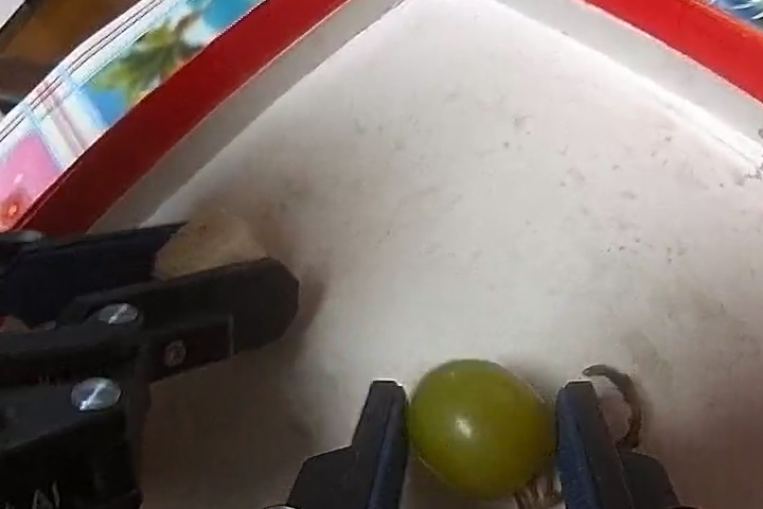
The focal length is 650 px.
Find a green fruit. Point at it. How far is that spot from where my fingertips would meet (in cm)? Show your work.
Where the fingertips would meet: pixel (479, 410), depth: about 12.9 cm
Green fruit: pixel (481, 429), depth: about 10.8 cm
Ahead = object depth - fingertip depth = 10.8 - 12.9 = -2.1 cm
Right of the fingertips: about 0.0 cm
Down from the fingertips: about -0.2 cm
Distance = sqrt(ahead^2 + right^2 + down^2) = sqrt((-2.1)^2 + 0.0^2 + (-0.2)^2) = 2.1 cm
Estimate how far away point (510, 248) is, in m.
0.15
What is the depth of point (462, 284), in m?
0.15
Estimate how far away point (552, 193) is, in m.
0.16
